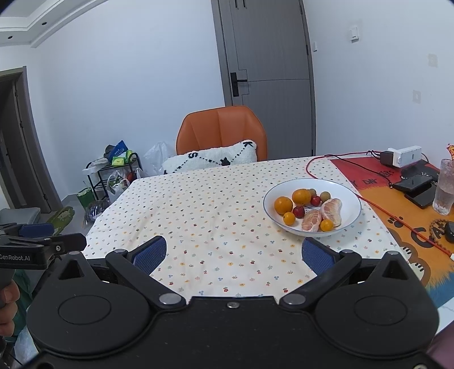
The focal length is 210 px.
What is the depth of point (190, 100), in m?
1.888
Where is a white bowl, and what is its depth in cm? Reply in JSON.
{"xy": [350, 210], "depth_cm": 38.6}
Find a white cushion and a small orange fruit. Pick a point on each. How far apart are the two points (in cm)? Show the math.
White cushion: pixel (241, 153), depth: about 104.8 cm
Small orange fruit: pixel (283, 204), depth: about 42.4 cm
Offset across the image: about 21.3 cm
Depth offset = 104.8 - 42.4 = 62.4 cm
Straight-line distance = sqrt(offset across the image^2 + depth offset^2) = sqrt(21.3^2 + 62.4^2) = 65.9 cm
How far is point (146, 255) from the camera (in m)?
0.107
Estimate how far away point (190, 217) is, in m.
0.487
